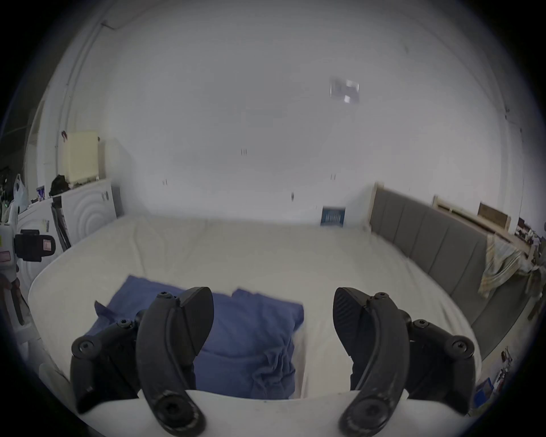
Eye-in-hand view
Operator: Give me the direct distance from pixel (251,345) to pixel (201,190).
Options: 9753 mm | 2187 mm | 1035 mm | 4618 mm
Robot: 1035 mm
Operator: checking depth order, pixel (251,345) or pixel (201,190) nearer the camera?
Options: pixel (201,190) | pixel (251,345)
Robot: pixel (251,345)
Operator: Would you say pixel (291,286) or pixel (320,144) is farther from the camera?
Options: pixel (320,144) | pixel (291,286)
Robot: pixel (320,144)
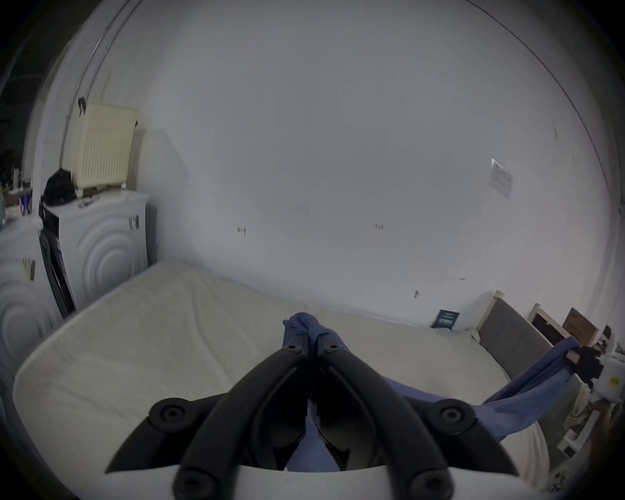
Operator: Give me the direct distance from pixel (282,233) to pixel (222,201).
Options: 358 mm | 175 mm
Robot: 358 mm
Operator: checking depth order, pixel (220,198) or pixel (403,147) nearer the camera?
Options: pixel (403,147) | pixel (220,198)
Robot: pixel (403,147)
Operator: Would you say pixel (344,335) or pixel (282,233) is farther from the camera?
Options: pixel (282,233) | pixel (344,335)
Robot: pixel (282,233)
